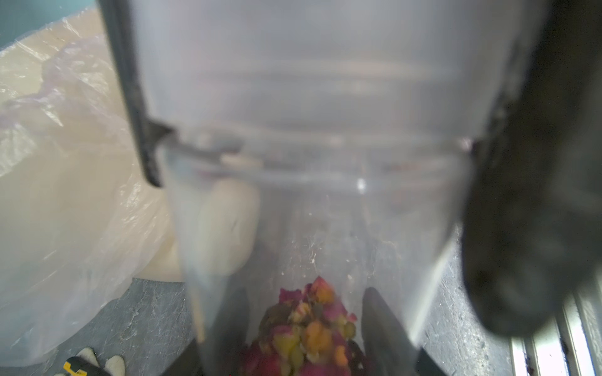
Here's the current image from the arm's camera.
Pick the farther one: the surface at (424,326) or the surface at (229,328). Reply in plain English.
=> Of the surface at (424,326) and the surface at (229,328), the one sitting further away is the surface at (424,326).
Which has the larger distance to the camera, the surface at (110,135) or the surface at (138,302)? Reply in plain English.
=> Ranking the surface at (110,135) and the surface at (138,302) by depth, the farther comes out as the surface at (138,302).
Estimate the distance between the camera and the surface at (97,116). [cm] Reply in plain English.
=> The depth at the surface at (97,116) is 10.1cm.
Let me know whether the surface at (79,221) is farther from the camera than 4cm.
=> Yes
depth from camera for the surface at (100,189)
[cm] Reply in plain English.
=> The camera's distance to the surface at (100,189) comes out to 11.0cm.
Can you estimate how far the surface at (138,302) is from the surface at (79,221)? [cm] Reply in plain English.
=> Between the surface at (79,221) and the surface at (138,302), the distance is 31.1cm.
